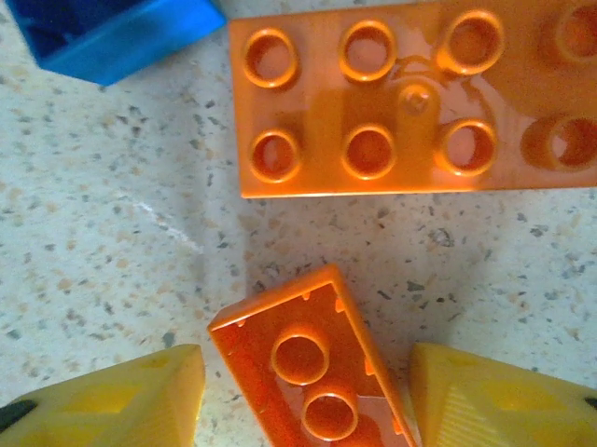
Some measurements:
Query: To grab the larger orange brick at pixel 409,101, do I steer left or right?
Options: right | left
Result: right
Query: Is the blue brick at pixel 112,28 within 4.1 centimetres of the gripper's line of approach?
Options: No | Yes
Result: No
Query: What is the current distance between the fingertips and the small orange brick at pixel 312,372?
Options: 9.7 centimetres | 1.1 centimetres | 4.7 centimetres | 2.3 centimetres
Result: 1.1 centimetres
